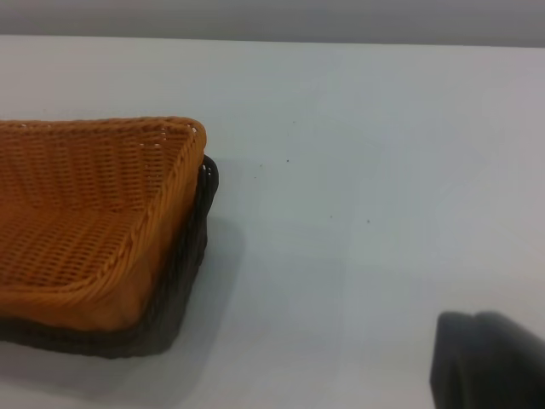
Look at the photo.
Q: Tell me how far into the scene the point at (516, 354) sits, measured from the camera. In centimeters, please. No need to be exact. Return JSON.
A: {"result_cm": 10}
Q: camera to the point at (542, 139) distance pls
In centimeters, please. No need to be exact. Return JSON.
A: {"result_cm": 41}
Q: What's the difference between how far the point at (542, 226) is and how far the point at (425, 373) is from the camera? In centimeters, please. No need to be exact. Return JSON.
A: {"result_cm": 6}
